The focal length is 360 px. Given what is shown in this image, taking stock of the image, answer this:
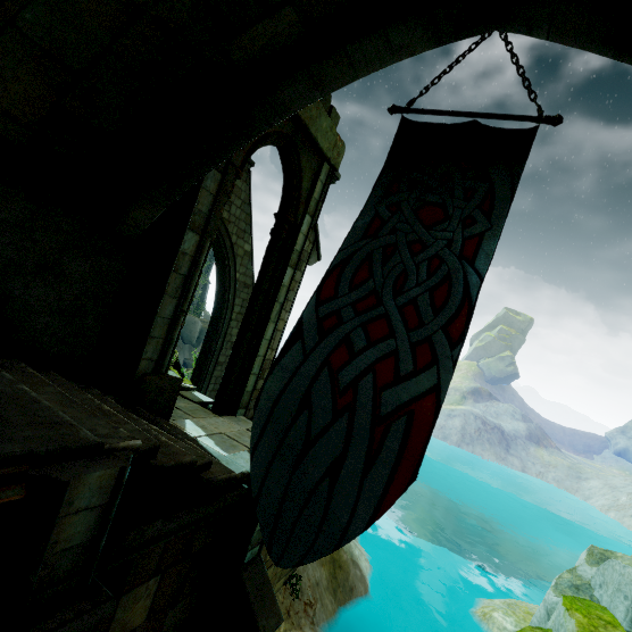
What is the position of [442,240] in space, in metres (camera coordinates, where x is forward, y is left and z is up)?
(4.02, -1.40, 0.83)

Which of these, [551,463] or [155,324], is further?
[551,463]

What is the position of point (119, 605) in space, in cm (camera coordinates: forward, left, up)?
(414, 228, -337)

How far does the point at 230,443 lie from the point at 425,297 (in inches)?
212

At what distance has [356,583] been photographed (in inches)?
462

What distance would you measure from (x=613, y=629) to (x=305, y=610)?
24.9 feet

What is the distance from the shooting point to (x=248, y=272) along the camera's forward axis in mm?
14471

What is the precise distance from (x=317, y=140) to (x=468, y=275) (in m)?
6.62

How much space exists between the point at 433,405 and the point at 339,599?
11182 millimetres

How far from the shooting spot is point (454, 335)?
343 cm

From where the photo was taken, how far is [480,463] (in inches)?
1656

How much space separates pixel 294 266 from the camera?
9.80 m

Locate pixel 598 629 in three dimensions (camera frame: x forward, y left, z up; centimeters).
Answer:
(833, -671, -743)

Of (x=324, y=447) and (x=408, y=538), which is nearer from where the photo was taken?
(x=324, y=447)

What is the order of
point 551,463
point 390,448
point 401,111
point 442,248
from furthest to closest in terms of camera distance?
1. point 551,463
2. point 401,111
3. point 442,248
4. point 390,448

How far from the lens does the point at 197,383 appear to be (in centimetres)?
1404

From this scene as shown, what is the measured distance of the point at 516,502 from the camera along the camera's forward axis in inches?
1415

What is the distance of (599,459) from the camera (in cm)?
5916

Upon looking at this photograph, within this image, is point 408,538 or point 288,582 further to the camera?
point 408,538

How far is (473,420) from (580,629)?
42150 millimetres

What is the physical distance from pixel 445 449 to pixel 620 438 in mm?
37950

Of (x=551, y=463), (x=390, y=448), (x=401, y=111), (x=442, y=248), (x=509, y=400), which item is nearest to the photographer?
(x=390, y=448)

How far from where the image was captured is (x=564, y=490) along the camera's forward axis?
132ft
